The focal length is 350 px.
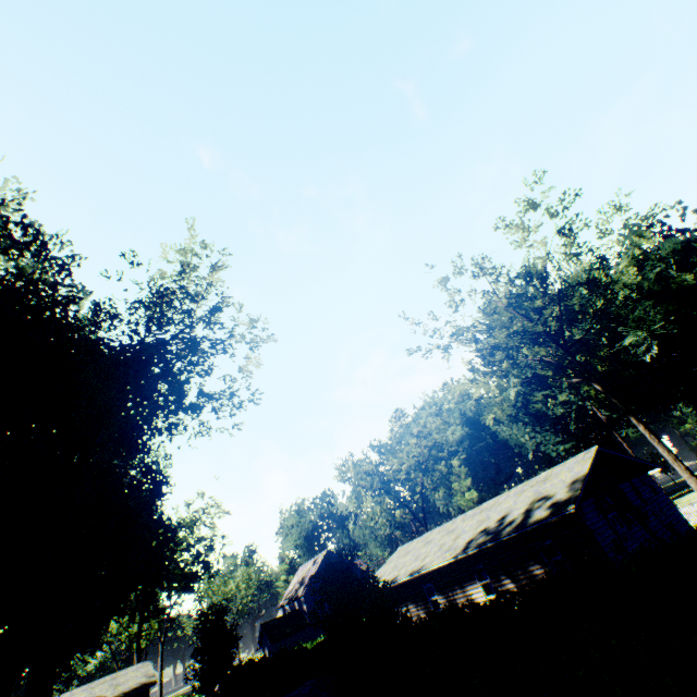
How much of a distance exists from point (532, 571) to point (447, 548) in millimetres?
5947

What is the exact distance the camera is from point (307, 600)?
47969 millimetres

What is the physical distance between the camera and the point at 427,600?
24.0m

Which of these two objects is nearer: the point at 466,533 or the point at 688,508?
the point at 466,533

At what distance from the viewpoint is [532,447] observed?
61312mm

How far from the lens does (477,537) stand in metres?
20.9

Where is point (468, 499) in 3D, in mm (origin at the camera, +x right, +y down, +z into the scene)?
(23158, 29025, 67062)

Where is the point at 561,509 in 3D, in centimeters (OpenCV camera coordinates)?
(998, 753, 1633)

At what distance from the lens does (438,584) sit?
2333 centimetres

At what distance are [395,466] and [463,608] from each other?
3327 cm

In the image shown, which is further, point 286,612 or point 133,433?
point 286,612

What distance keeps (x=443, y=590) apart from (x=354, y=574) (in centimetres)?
1478

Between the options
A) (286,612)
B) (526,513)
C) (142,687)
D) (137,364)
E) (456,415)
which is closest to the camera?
(137,364)

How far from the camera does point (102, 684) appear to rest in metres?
35.0

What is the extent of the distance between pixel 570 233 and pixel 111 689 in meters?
58.4

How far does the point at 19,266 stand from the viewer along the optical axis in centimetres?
1912

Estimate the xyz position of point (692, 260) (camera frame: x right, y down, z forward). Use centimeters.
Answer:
(4773, -1218, 4841)

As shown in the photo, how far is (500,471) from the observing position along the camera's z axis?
77.1 metres

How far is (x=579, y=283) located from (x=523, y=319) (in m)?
5.00

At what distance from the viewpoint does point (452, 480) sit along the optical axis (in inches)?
2918

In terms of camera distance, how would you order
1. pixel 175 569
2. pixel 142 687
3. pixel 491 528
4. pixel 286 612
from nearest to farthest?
pixel 491 528 < pixel 142 687 < pixel 175 569 < pixel 286 612

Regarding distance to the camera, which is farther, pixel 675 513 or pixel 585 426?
pixel 585 426

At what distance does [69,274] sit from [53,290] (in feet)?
3.97
